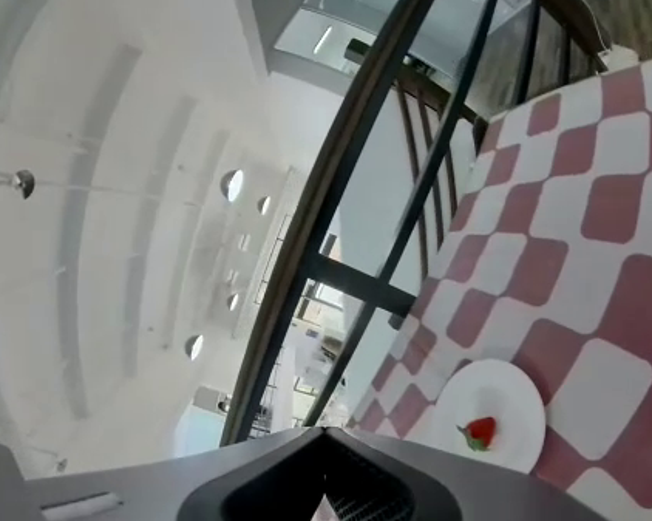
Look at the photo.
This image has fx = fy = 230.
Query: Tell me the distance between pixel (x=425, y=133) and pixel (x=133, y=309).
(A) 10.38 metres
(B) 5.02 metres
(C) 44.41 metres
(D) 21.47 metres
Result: B
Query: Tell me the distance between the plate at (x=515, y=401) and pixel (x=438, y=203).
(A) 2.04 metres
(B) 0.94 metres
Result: A
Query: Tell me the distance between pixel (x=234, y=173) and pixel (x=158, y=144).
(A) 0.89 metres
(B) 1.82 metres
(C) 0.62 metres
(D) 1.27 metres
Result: D
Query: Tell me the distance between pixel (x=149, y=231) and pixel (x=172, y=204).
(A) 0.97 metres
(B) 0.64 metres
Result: B
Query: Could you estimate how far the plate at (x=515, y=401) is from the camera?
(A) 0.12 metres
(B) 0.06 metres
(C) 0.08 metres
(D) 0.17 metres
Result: D
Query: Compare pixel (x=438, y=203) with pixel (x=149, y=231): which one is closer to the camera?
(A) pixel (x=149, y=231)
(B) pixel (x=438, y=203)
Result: B
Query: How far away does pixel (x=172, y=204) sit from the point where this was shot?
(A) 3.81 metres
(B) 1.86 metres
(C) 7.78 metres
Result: A
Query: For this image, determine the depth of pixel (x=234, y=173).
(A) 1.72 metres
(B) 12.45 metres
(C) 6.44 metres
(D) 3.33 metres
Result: D
